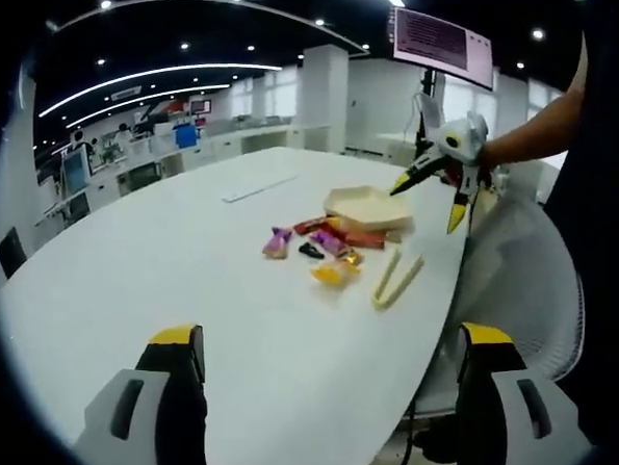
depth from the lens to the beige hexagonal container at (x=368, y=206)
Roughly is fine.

around 54cm

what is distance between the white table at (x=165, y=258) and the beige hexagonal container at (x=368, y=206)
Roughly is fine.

around 49cm

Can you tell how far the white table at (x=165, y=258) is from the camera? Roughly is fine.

around 37cm

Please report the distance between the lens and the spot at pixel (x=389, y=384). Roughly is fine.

around 18cm

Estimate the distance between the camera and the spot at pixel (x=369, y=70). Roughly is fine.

around 396cm

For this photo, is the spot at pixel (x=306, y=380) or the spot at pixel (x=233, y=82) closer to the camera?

the spot at pixel (x=306, y=380)

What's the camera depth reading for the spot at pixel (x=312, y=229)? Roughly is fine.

around 45cm

